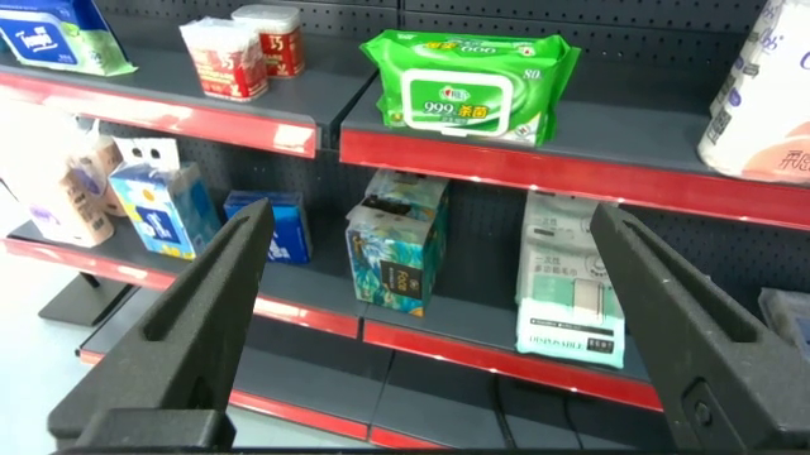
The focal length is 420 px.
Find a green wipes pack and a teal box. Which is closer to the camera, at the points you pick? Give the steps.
Green wipes pack: at (471, 86), depth ≈ 42.1 cm
Teal box: at (165, 196), depth ≈ 73.5 cm
Comparison: 42.1 < 73.5
Closer: green wipes pack
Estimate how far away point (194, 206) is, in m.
0.797
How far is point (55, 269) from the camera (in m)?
1.422
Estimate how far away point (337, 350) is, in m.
1.089
